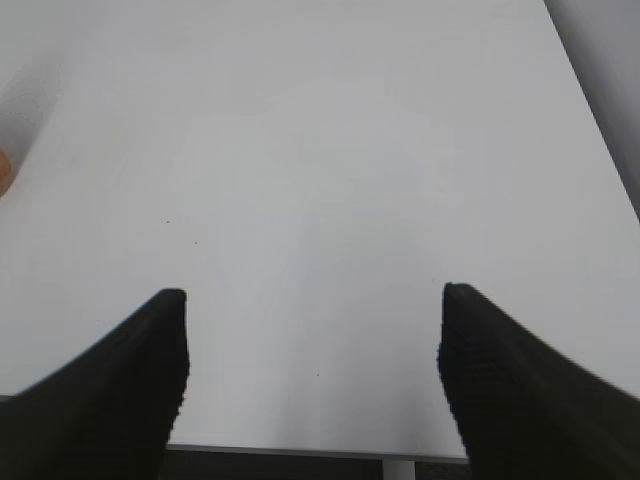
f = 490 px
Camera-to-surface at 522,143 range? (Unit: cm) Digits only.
47
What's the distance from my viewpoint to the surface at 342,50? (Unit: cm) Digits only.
55
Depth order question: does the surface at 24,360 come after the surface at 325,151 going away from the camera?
Nope
